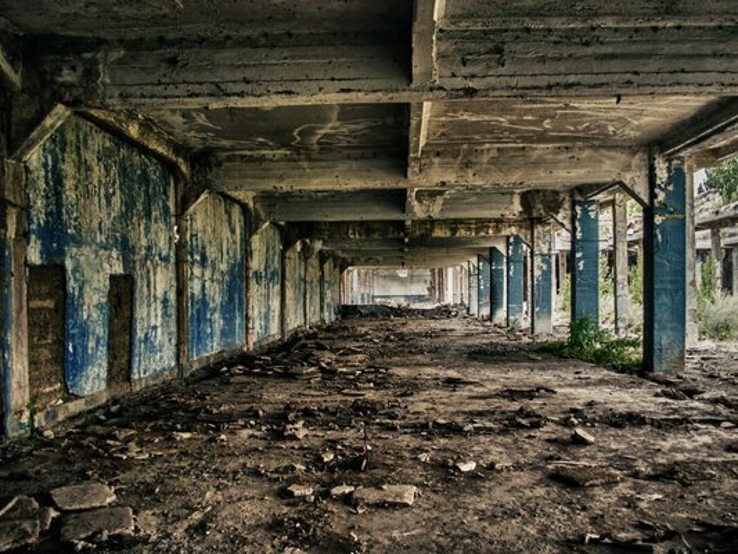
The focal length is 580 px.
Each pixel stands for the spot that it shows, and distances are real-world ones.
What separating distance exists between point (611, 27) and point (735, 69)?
4.08 ft

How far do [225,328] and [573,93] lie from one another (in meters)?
8.64

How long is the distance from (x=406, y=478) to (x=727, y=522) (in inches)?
79.3

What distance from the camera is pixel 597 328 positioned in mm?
12461

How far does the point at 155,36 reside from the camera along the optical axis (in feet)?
17.4

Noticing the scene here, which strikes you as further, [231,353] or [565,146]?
[231,353]

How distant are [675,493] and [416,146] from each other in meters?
5.49

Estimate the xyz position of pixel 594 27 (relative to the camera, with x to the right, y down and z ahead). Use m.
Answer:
(1.96, -2.17, 5.04)

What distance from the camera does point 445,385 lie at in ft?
28.5

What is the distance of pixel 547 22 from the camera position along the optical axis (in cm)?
492

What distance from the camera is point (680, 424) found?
5812 millimetres

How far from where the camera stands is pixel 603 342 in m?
12.0

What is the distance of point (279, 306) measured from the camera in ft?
56.0

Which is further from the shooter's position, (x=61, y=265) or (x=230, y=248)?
(x=230, y=248)

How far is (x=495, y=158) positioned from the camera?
9753mm

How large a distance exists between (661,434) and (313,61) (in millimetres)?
4695

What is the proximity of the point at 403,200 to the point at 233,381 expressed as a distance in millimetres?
5735

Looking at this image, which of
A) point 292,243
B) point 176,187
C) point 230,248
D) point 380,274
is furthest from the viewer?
point 380,274

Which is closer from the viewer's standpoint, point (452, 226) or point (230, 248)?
point (230, 248)

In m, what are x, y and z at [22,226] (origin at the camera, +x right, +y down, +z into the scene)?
(-3.21, -0.47, 5.48)

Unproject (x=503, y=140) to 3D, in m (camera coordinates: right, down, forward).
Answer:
(2.10, -2.13, 9.09)

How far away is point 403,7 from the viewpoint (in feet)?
15.5

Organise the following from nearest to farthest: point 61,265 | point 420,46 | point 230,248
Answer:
1. point 420,46
2. point 61,265
3. point 230,248
